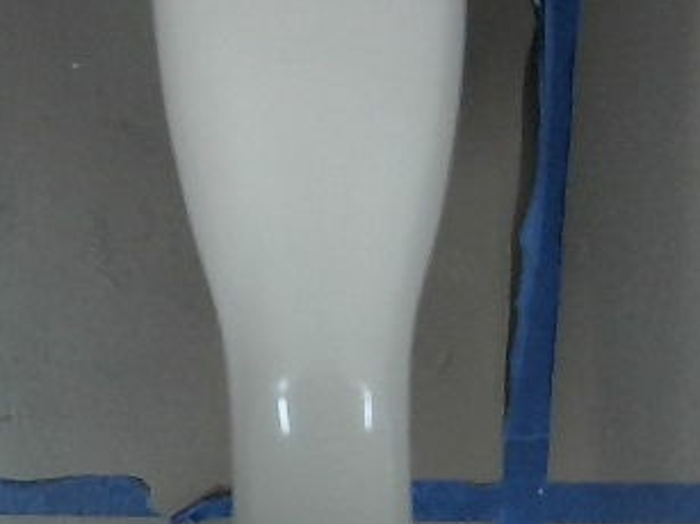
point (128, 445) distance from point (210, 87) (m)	0.127
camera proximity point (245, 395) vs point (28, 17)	point (245, 395)
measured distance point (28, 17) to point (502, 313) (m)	0.117
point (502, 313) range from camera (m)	0.230
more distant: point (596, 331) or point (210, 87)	point (596, 331)
